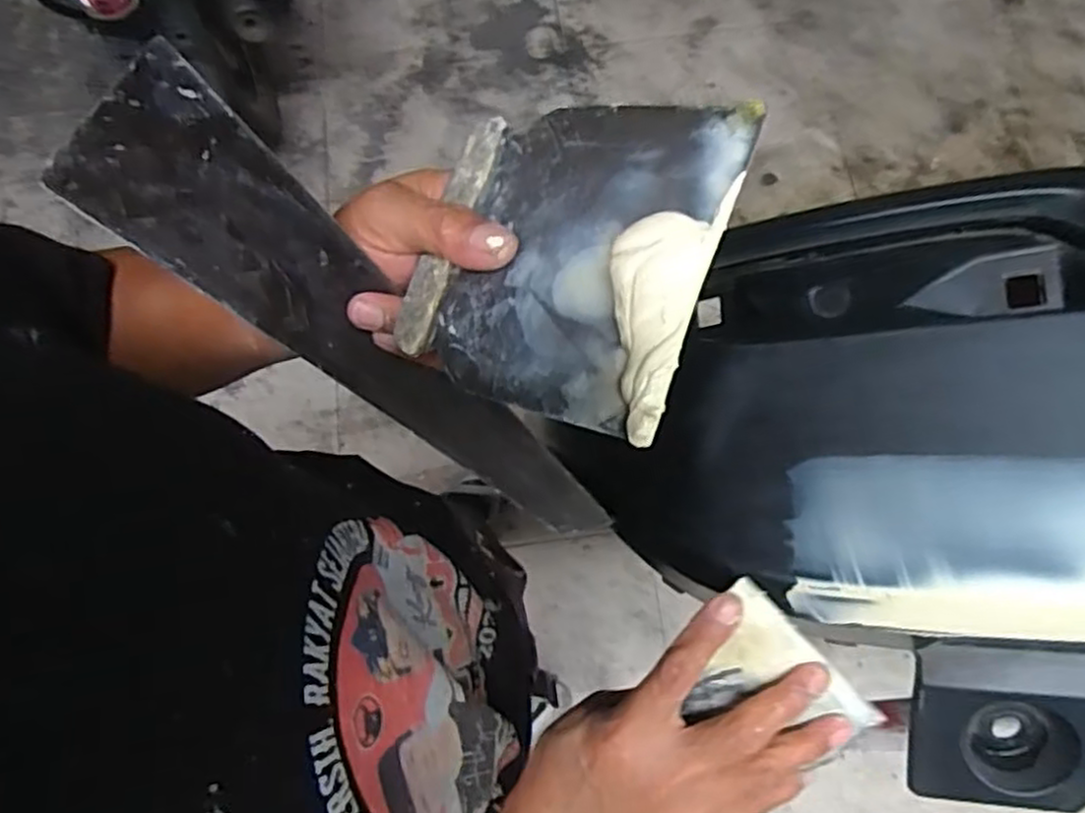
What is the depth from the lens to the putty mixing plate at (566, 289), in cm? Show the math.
Edges: (629, 104), (511, 406)
Actual span across the line of sight ≈ 11.3 cm
Span in pixels = sqrt((629 - 511)^2 + (406 - 104)^2) = 324 px
Focal length ≈ 730 px
Depth = focal length * actual span / span in pixels = 730 * 11.3 / 324 = 25.5 cm
